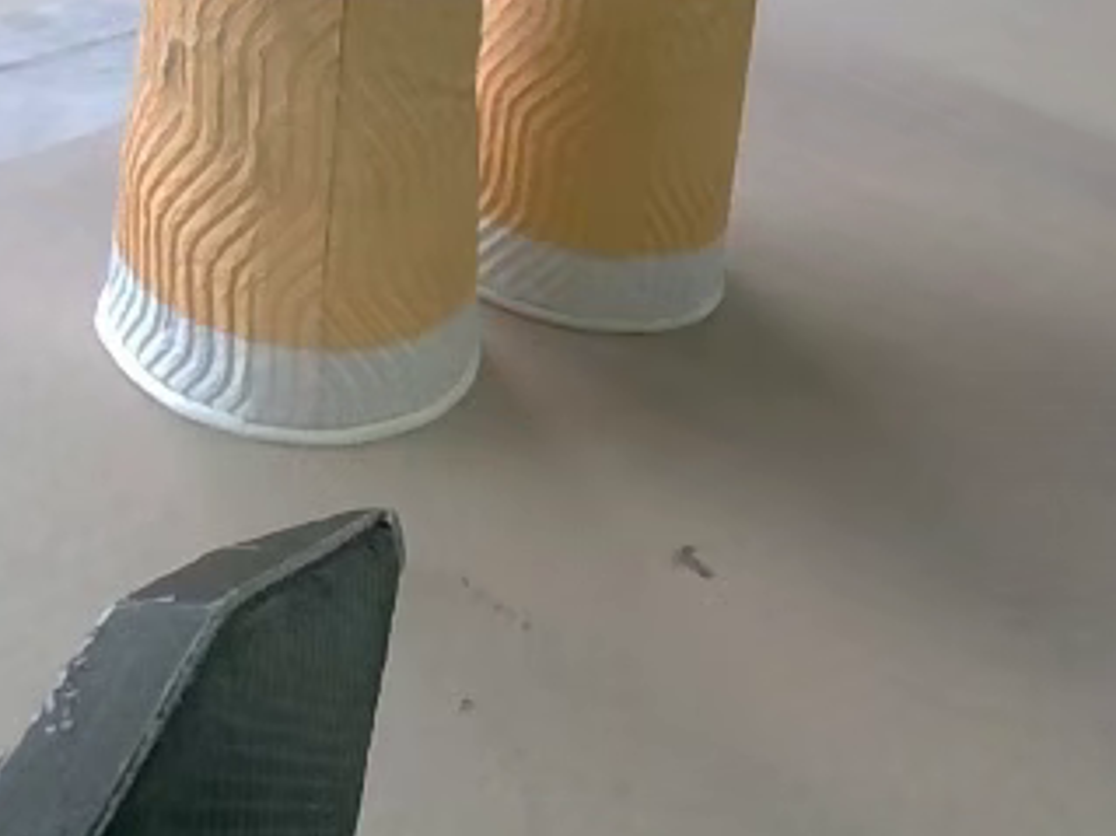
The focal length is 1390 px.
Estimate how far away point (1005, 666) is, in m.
0.236
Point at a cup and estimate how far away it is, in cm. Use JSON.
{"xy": [292, 246], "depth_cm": 22.5}
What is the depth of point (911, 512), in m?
0.267
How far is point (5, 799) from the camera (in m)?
0.063
